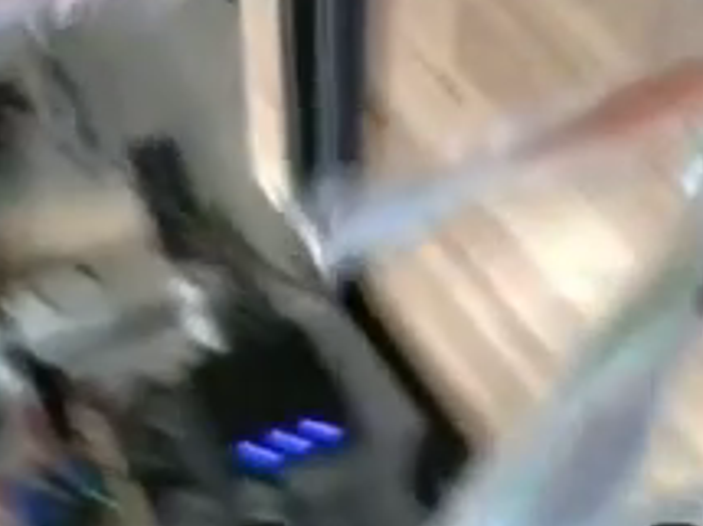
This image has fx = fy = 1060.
Which sits closer to the camera, pixel [472, 4] or pixel [564, 11], in this frame? Reply in plain English. Answer: Pixel [564, 11], I think.
Quick one: depth of pixel [407, 272]? Reply in plain English. Answer: That's 68.7 cm.
What's farther from the viewpoint: pixel [557, 282] or pixel [671, 112]? Reply in plain English. Answer: Pixel [557, 282] is farther.
